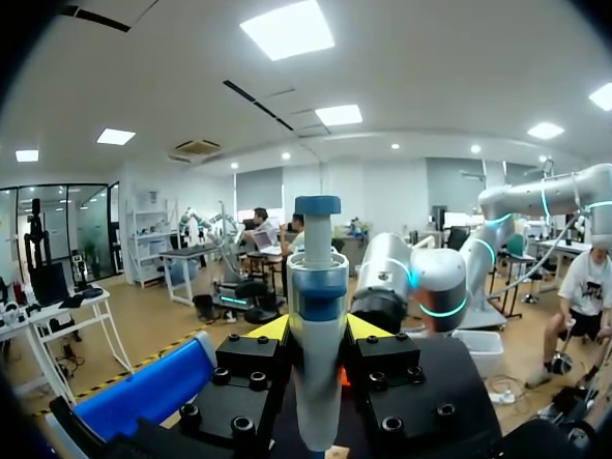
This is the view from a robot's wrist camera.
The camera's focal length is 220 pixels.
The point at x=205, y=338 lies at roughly 27 cm from the camera.
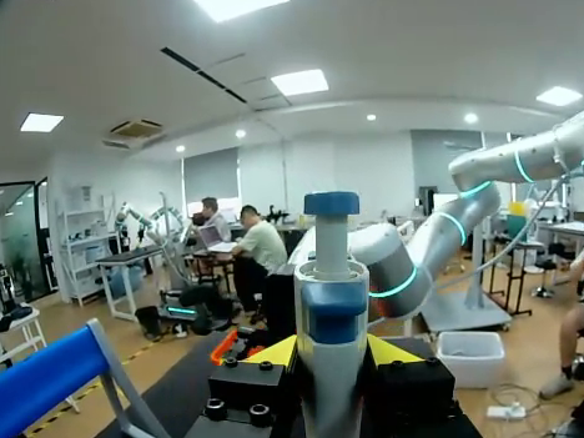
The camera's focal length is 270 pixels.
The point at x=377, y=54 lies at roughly 224 cm from the camera.
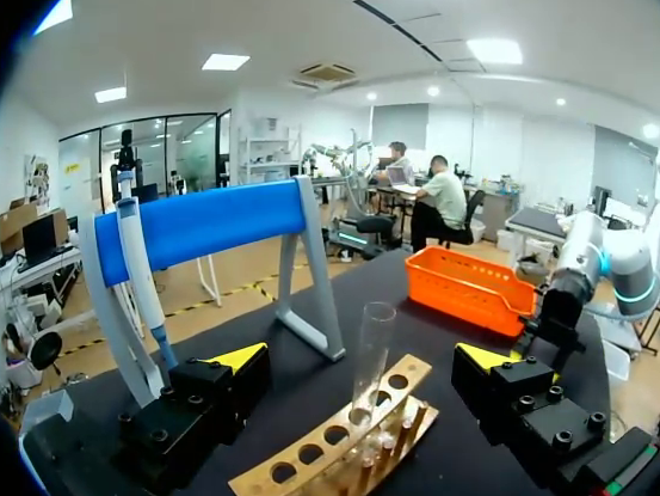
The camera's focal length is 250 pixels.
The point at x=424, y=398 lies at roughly 29 cm from the camera.
